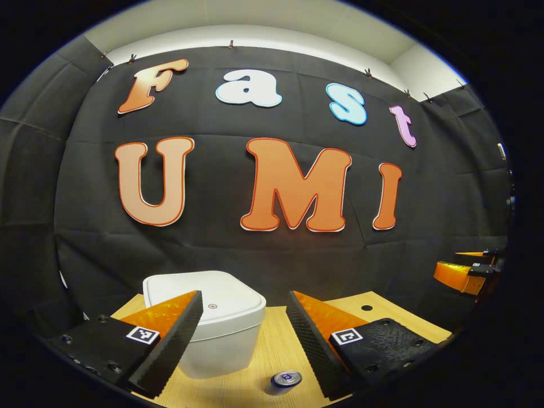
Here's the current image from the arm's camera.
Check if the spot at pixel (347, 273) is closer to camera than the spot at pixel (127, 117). nope
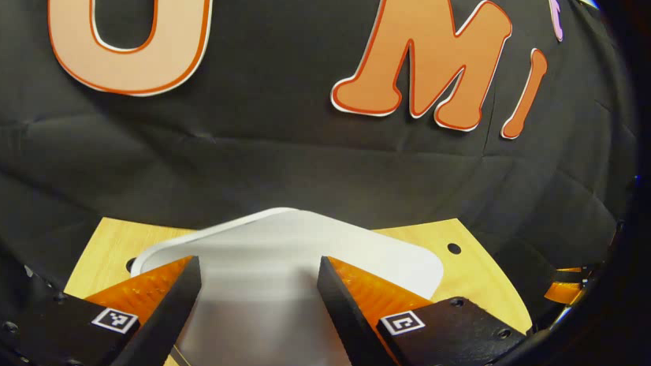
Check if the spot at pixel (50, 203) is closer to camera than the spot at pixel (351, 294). nope
